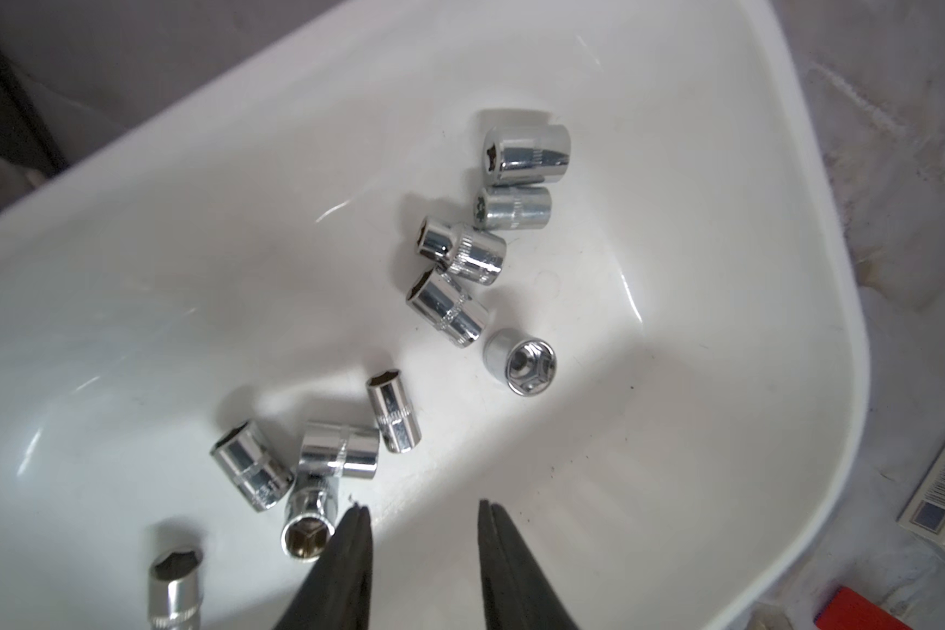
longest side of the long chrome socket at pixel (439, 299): 1 inch
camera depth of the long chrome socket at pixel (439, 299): 5 inches
